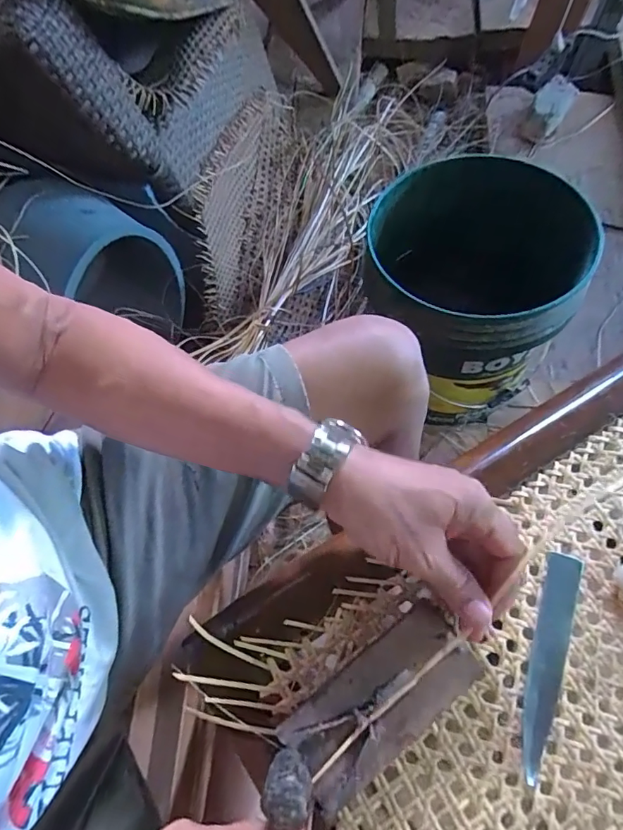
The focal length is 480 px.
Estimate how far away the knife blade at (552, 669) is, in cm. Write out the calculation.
Edge pixels: (566, 555), (525, 781)
Real size: about 15.5 cm
Size in pixels = sqrt((566 - 525)^2 + (781 - 555)^2) = 230 px
Depth = focal length * real size / size in pixels = 480 * 15.5 / 230 = 32.3 cm
